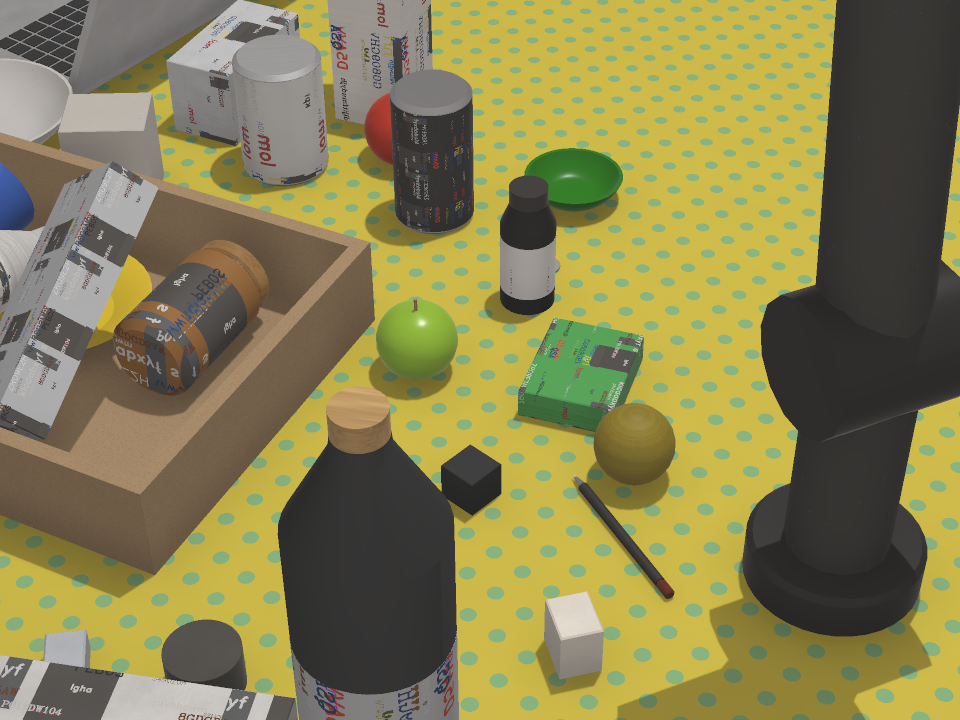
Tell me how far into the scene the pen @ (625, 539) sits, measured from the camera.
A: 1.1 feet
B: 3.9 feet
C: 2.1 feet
B: 3.9 feet

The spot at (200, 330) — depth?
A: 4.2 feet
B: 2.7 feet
A: 4.2 feet

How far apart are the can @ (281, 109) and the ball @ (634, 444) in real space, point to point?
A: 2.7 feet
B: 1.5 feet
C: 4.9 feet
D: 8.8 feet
B: 1.5 feet

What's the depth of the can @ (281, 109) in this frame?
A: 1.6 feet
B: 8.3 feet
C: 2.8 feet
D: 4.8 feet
D: 4.8 feet

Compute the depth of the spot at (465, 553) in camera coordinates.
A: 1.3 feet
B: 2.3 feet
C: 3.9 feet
C: 3.9 feet

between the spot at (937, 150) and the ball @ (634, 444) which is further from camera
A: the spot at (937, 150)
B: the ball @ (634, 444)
B: the ball @ (634, 444)

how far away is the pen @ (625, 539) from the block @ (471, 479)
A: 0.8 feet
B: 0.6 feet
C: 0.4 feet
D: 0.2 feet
C: 0.4 feet

